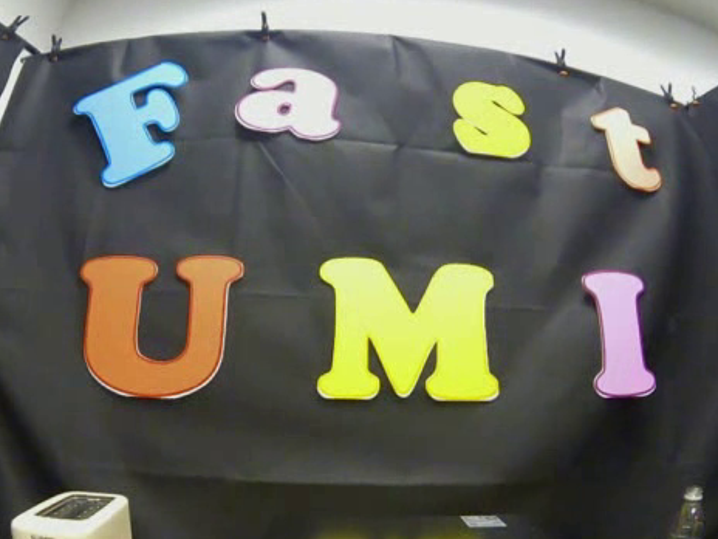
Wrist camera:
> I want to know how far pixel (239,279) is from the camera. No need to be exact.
0.87 m.
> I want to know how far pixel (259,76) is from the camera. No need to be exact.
1.06 m.
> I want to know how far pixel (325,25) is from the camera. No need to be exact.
1.16 m.
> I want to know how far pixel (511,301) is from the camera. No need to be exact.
0.92 m.
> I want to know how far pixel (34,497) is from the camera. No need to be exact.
0.67 m.
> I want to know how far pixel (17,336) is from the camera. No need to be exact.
0.75 m.
